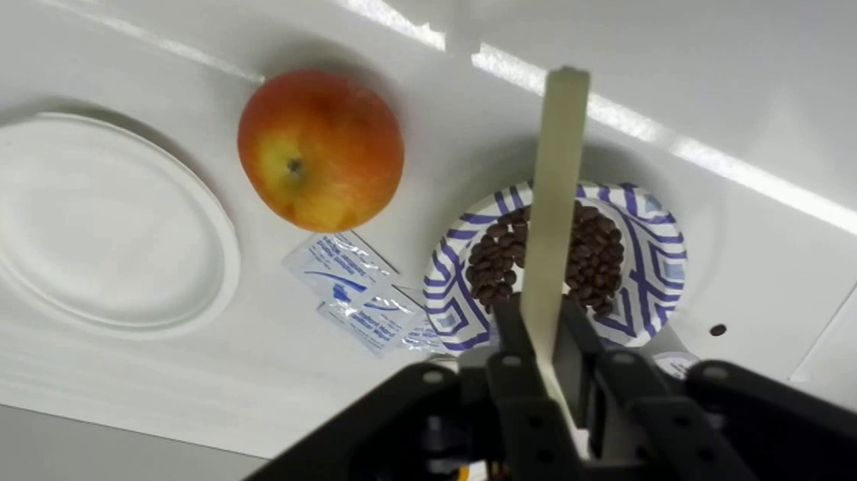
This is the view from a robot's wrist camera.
**Question:** Before I do anything, I need to know how wide the fruit at (320, 140) is. Use millimeters.
**Answer:** 76

**Question:** So how far away from us is the fruit at (320, 140) in this picture? Use millimeters.
**Answer:** 237

